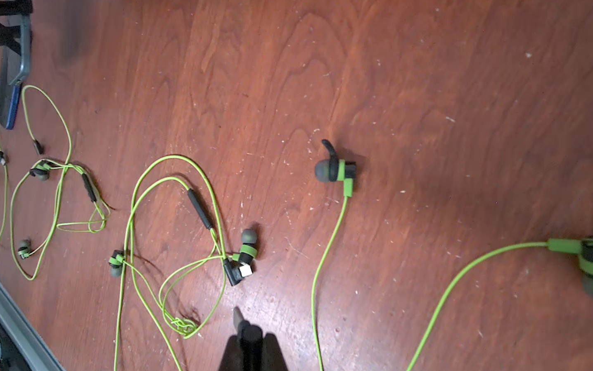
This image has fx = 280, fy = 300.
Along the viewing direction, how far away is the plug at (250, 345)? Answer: The plug at (250, 345) sits about 3.2 inches away.
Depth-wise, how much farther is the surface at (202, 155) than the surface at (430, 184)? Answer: The surface at (202, 155) is farther by 2.4 inches.
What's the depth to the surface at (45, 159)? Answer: 12.7 inches from the camera.
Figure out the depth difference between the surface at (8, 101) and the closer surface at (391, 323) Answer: 7.7 inches behind.
